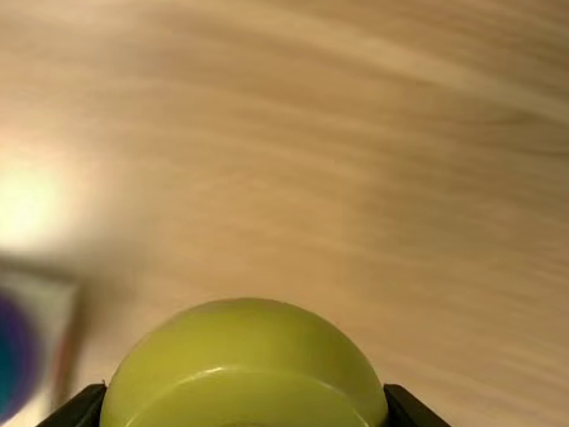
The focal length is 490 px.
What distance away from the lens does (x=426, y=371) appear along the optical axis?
0.28 metres

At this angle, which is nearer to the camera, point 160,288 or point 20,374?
point 20,374

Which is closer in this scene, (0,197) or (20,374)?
(20,374)

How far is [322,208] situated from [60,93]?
0.14 meters

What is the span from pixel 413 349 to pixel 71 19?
24.7 centimetres

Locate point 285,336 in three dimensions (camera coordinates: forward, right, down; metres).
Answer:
(0.075, 0.000, 0.019)

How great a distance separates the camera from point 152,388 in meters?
0.07

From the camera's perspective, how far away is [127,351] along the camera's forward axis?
260 mm

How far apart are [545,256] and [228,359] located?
0.826 ft

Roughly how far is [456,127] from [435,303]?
0.308 ft

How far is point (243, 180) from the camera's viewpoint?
0.25 meters

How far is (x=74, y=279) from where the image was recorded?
9.94 inches

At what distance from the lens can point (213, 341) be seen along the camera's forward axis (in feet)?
0.24

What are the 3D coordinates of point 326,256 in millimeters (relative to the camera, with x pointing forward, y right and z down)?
(263, 22, 23)

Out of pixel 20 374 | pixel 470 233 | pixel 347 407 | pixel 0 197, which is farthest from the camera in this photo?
pixel 470 233

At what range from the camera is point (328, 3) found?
24.7 centimetres

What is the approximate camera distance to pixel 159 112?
0.25 meters
